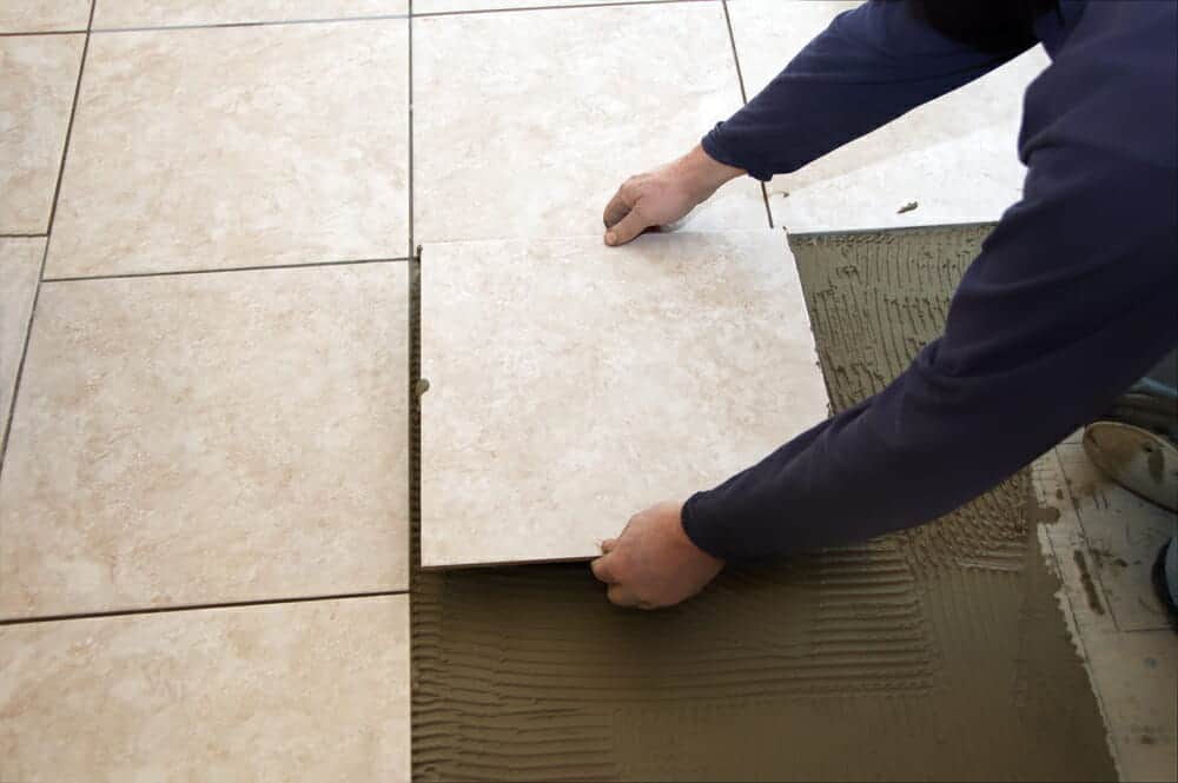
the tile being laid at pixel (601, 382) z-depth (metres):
1.4
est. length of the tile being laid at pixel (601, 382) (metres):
0.4
